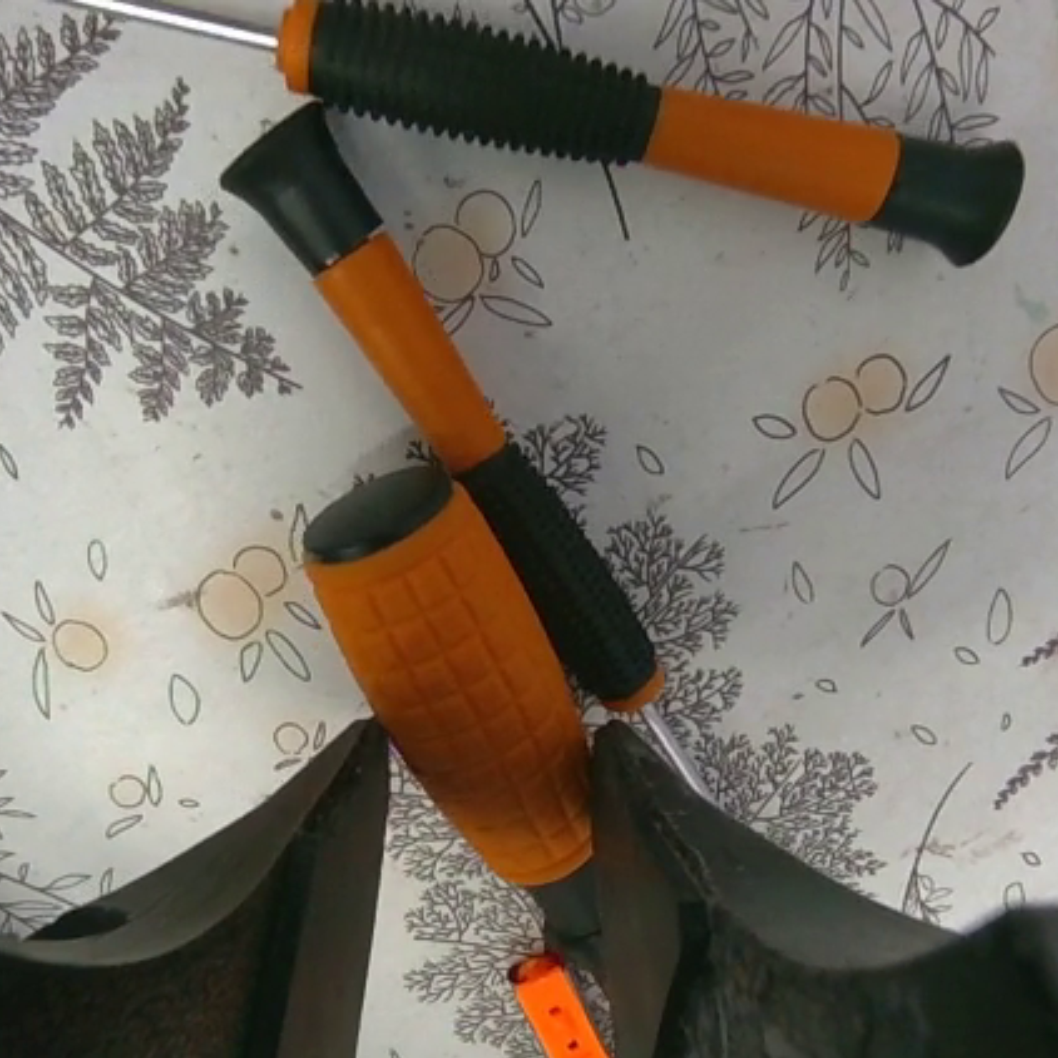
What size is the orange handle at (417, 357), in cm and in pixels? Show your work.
Real span ≈ 3.1 cm
Edges: (348, 254), (485, 459)
Span in the image = sqrt((485 - 348)^2 + (459 - 254)^2) = 247 px
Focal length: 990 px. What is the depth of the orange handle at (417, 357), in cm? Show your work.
Distance from the camera = focal length * real span / span in the image = 990 * 3.1 / 247 = 12.4 cm
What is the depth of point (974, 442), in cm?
15.1
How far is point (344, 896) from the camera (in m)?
0.094
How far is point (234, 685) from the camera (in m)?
0.155
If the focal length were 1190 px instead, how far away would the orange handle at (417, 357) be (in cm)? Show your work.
Distance from the camera = focal length * real span / span in the image = 1190 * 3.1 / 247 = 14.9 cm
